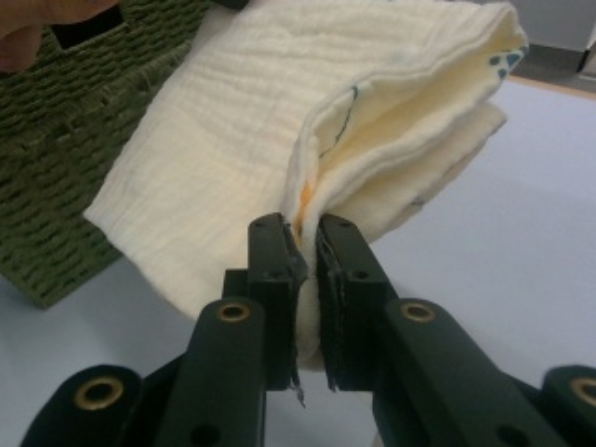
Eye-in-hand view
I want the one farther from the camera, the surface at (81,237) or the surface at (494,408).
I think the surface at (81,237).
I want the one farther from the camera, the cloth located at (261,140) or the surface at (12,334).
I think the surface at (12,334).
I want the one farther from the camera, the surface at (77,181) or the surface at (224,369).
I think the surface at (77,181).
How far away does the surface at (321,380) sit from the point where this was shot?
22.3 centimeters, roughly.
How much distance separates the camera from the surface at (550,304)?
Depth: 23.8 centimeters.
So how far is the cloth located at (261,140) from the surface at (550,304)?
Around 19.5 centimeters, point to point.
